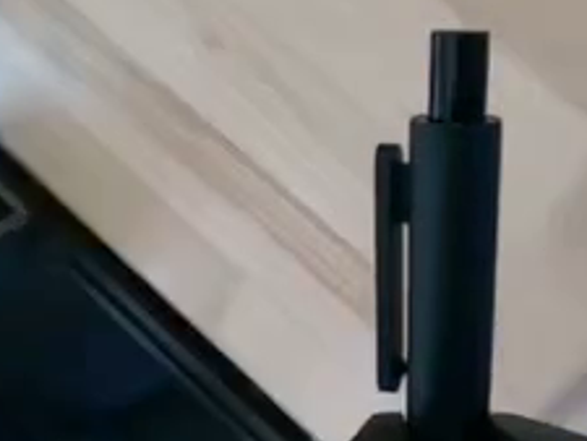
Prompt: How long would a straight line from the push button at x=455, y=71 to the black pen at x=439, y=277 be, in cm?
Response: approximately 2.2 cm

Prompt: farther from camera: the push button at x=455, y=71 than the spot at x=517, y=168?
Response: no

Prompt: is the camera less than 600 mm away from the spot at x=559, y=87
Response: yes

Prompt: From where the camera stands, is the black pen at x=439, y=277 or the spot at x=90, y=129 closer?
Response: the black pen at x=439, y=277

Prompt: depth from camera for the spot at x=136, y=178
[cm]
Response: approximately 38.5 cm

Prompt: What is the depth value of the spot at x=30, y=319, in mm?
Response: approximately 399 mm

